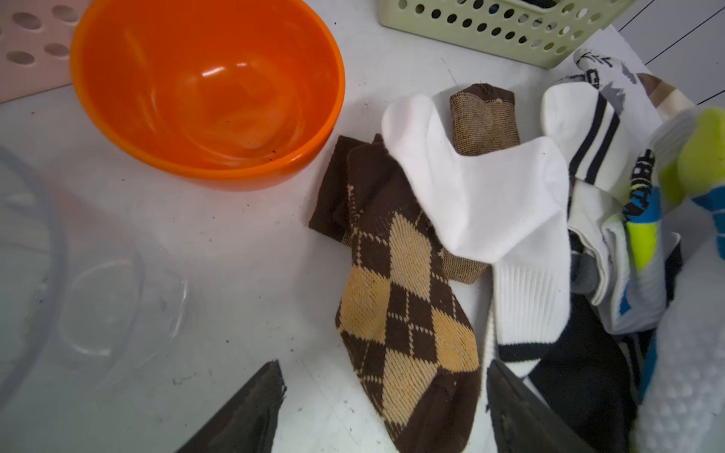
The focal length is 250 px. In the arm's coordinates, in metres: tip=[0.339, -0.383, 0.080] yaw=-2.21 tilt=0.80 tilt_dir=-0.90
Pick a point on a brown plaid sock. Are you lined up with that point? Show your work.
Brown plaid sock: at (404, 326)
Going straight down, the gripper lands at: (360, 358)
Offset right in the picture ≈ 0.025 m
Offset up in the picture ≈ 0.012 m
Picture right, in the arm's axes = (cos(yaw), sin(yaw)) = (cos(-2.21), sin(-2.21)) = (-0.597, -0.803)
Picture up, in the arm's axes = (-sin(yaw), cos(yaw)) = (0.803, -0.597)
Move = offset right · picture right + offset up · picture up = 0.025 · (-0.597, -0.803) + 0.012 · (0.803, -0.597) = (-0.005, -0.027) m
Goal = tip + move = (0.339, -0.383) + (-0.005, -0.027) = (0.334, -0.410) m
Distance to move = √((-0.005)² + (-0.027)²) = 0.027 m
Lined up (within 0.02 m)? 0.027 ≥ 0.02, so no
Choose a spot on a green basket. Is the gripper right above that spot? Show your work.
Green basket: at (522, 32)
Going straight down, the gripper lands at: (360, 358)
Offset right in the picture ≈ 0.144 m
Offset up in the picture ≈ 0.240 m
Picture right, in the arm's axes = (cos(yaw), sin(yaw)) = (cos(-2.21), sin(-2.21)) = (-0.597, -0.803)
Picture up, in the arm's axes = (-sin(yaw), cos(yaw)) = (0.803, -0.597)
Move = offset right · picture right + offset up · picture up = 0.144 · (-0.597, -0.803) + 0.240 · (0.803, -0.597) = (0.107, -0.259) m
Goal = tip + move = (0.339, -0.383) + (0.107, -0.259) = (0.446, -0.642) m
Distance to move = √(0.107² + (-0.259)²) = 0.280 m
Lined up (within 0.02 m)? 0.280 ≥ 0.02, so no
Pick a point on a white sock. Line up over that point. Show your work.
White sock: at (492, 200)
Going straight down, the gripper lands at: (360, 358)
Offset right in the picture ≈ 0.074 m
Offset up in the picture ≈ 0.076 m
Picture right, in the arm's axes = (cos(yaw), sin(yaw)) = (cos(-2.21), sin(-2.21)) = (-0.597, -0.803)
Picture up, in the arm's axes = (-sin(yaw), cos(yaw)) = (0.803, -0.597)
Move = offset right · picture right + offset up · picture up = 0.074 · (-0.597, -0.803) + 0.076 · (0.803, -0.597) = (0.017, -0.105) m
Goal = tip + move = (0.339, -0.383) + (0.017, -0.105) = (0.356, -0.488) m
Distance to move = √(0.017² + (-0.105)²) = 0.106 m
Lined up before the move (within 0.02 m)? 0.106 ≥ 0.02, so no
